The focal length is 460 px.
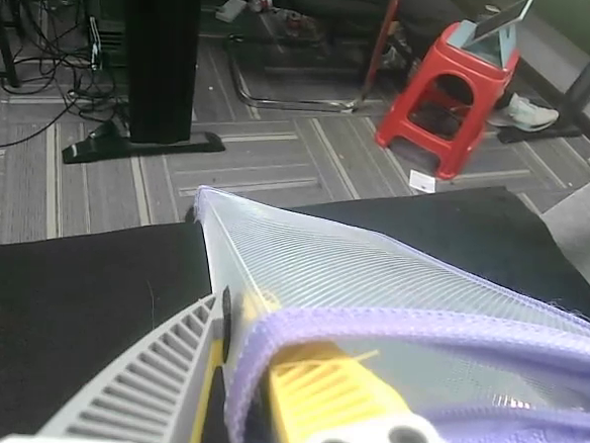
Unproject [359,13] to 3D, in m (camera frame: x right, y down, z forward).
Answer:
(0.211, -0.685, 1.523)

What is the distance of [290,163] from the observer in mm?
1458

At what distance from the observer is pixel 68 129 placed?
4.204ft

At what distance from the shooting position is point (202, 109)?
1.51 meters

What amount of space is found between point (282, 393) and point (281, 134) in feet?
4.86

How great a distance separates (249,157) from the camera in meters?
1.43

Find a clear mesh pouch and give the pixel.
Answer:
(370, 274)

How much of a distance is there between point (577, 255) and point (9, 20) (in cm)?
157.1

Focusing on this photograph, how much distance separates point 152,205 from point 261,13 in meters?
1.14

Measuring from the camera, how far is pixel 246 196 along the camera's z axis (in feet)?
4.35

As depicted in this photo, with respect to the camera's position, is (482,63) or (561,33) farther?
(561,33)

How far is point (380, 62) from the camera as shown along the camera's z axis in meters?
1.83

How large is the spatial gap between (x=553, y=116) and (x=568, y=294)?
165.0cm

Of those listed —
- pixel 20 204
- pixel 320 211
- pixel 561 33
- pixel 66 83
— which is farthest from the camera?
pixel 561 33

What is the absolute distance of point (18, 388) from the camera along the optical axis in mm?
293

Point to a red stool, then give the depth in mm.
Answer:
(461,93), 1598 mm

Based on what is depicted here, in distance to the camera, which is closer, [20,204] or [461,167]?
[20,204]

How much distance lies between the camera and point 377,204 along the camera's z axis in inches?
18.84

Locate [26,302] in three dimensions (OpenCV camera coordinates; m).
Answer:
(-0.194, 0.059, 0.327)
